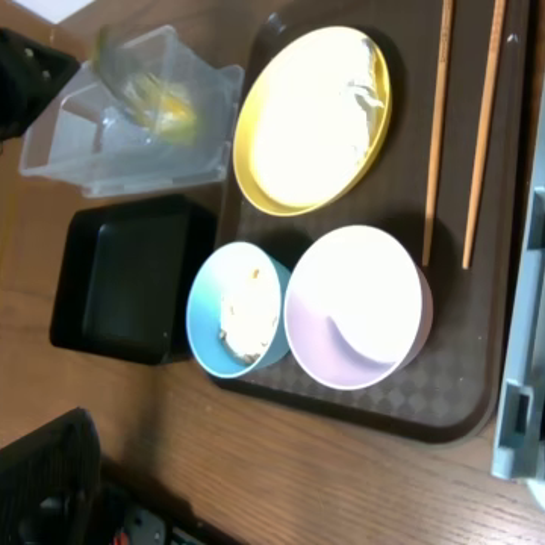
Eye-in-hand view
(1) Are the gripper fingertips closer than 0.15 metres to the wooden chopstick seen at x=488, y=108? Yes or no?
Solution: No.
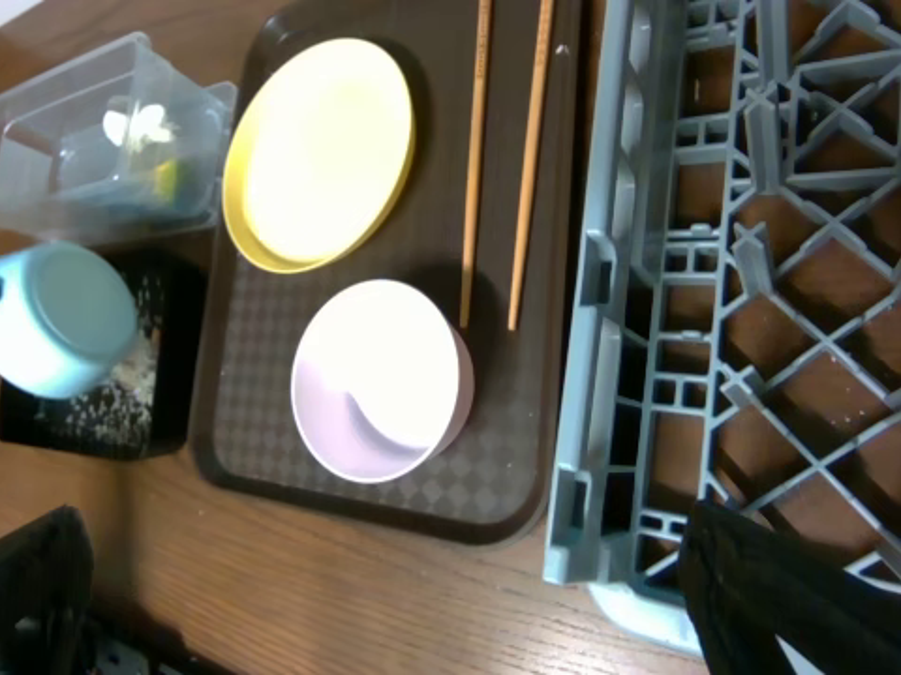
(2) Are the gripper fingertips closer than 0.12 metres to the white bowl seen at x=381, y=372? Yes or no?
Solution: No.
